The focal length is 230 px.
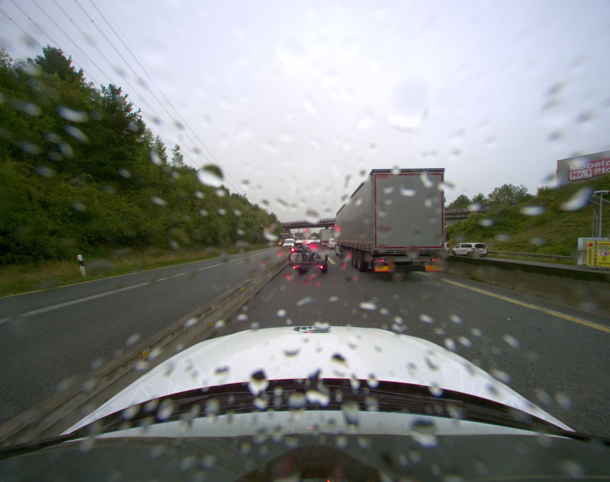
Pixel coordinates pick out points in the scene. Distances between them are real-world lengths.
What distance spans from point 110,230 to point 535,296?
770 inches

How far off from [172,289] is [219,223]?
24626mm

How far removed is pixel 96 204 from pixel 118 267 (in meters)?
4.50

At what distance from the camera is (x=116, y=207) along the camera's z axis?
1642cm

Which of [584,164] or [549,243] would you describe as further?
[584,164]

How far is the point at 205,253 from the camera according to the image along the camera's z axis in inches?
849

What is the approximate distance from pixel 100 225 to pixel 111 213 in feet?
4.46

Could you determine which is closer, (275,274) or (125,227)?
(275,274)

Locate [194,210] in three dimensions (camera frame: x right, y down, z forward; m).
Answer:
(-15.55, -3.89, 30.87)

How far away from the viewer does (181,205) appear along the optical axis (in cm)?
2794

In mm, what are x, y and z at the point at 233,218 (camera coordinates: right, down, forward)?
(-12143, -3272, 36714)

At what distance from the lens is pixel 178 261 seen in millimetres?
16227

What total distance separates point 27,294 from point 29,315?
328 centimetres

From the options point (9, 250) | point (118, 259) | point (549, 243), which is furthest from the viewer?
point (549, 243)

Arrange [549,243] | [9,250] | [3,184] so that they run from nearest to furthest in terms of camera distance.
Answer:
[3,184] → [9,250] → [549,243]

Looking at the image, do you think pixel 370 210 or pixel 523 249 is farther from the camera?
pixel 523 249

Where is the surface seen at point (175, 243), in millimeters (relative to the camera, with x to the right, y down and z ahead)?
(-12763, 407, 21723)

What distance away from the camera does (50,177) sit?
14013 millimetres

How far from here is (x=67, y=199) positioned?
12188mm

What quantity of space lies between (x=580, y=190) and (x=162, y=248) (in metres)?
53.2

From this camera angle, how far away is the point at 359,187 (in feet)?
26.3

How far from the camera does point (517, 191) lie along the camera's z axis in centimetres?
5757

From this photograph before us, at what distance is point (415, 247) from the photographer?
787 centimetres
